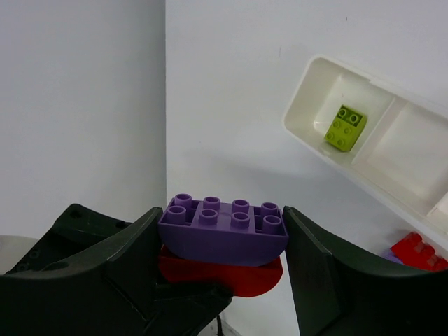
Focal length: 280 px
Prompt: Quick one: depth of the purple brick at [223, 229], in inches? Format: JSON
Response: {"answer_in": 5.0}

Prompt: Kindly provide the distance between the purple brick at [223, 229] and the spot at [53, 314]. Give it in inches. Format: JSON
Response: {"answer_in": 3.1}

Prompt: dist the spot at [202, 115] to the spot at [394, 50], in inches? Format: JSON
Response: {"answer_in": 13.9}

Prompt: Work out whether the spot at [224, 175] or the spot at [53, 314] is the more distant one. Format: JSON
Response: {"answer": "spot at [224, 175]"}

